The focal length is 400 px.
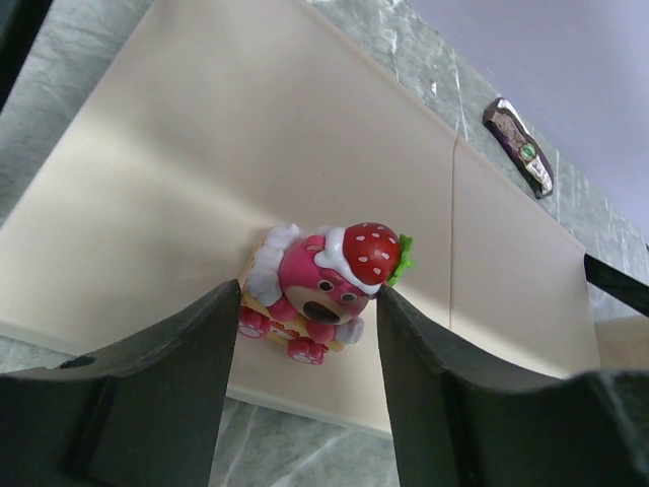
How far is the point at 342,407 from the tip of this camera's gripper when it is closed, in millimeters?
72

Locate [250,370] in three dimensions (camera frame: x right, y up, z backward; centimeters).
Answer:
(-3.0, -5.2, -16.6)

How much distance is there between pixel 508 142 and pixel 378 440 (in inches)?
14.14

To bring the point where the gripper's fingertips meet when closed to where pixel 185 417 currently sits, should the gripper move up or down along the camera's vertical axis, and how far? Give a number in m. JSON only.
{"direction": "down", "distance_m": 0.023}

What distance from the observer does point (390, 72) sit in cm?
35.0

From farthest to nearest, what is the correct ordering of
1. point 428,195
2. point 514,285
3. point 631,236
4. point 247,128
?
point 631,236 → point 514,285 → point 428,195 → point 247,128

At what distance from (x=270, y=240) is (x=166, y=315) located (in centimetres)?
4.9

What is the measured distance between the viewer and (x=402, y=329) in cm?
10.2

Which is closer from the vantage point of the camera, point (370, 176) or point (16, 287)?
point (16, 287)

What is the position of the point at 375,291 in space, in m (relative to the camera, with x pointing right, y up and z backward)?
(0.019, -0.016, -0.140)

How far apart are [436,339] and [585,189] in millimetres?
631

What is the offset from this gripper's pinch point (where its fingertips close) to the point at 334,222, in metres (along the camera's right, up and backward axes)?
(0.012, 0.031, -0.070)

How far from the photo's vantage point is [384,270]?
13.4 centimetres

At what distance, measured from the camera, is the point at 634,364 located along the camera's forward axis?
0.393 m

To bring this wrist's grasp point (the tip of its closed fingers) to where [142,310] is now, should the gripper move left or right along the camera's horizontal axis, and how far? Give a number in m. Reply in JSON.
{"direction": "left", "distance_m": 0.061}

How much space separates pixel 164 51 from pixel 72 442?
0.179 meters

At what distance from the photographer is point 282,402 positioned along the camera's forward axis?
6.74 inches

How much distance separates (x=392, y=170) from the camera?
26.5cm

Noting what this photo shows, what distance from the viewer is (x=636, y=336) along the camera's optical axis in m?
0.398

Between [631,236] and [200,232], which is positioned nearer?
[200,232]

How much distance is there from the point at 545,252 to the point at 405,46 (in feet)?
0.784

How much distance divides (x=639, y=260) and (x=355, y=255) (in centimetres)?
74.4

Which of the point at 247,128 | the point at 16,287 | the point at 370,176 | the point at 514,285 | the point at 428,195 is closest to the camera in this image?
the point at 16,287

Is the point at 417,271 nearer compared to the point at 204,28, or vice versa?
the point at 204,28

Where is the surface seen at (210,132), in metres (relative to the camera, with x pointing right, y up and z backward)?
(-0.053, 0.054, -0.187)

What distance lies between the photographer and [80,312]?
5.27 inches

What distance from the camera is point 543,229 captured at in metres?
0.388
